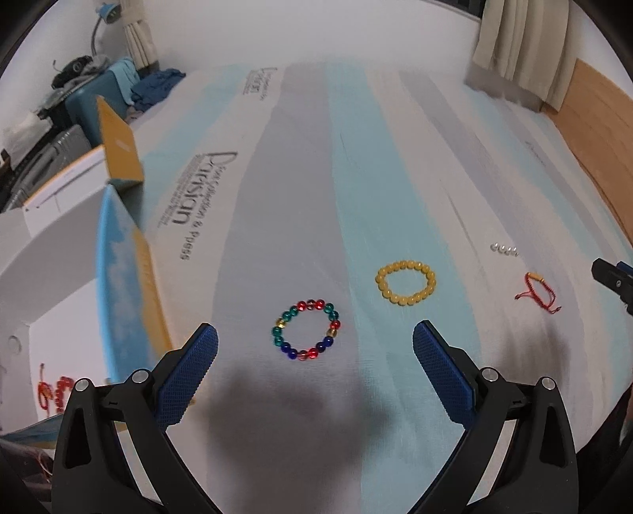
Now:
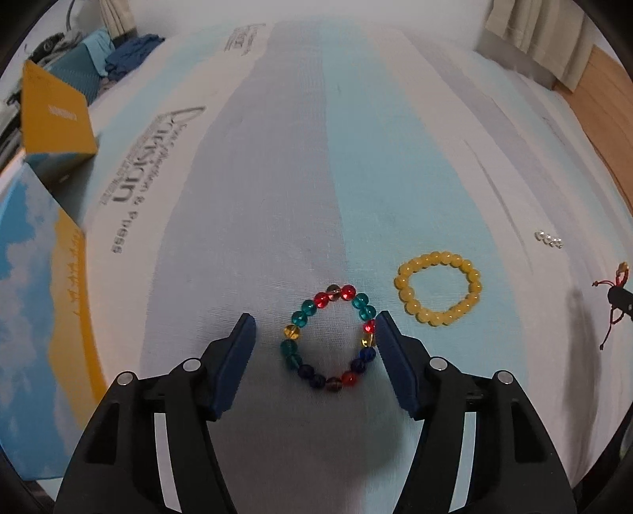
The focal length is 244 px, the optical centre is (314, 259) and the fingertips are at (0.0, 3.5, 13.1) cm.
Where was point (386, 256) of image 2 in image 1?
[371, 263]
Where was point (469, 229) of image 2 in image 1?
[431, 245]
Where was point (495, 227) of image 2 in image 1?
[453, 242]
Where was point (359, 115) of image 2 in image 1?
[357, 162]
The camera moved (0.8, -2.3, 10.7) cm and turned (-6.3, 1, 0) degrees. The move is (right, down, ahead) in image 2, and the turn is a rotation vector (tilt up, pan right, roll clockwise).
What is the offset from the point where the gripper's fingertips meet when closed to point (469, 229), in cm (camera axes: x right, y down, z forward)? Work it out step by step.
In image 1: (431, 245)
Lens distortion: too large to triangulate
Depth by eye ≈ 18.7 cm
Right of the camera ≈ 14.0 cm
Down from the camera ≈ -2.7 cm
Offset = (right, down, depth) - fingertips = (14.0, -2.7, 18.7) - (0.0, 3.5, 13.1) = (14.0, -6.2, 5.6) cm
Between the fingers? no
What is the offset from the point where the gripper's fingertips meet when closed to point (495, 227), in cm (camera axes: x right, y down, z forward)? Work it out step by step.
In image 1: (453, 242)
Lens distortion: too large to triangulate
Depth by eye ≈ 19.2 cm
Right of the camera ≈ 18.0 cm
Down from the camera ≈ -3.2 cm
Offset = (right, down, depth) - fingertips = (18.0, -3.2, 19.2) - (0.0, 3.5, 13.1) = (18.0, -6.7, 6.1) cm
Between the fingers? no
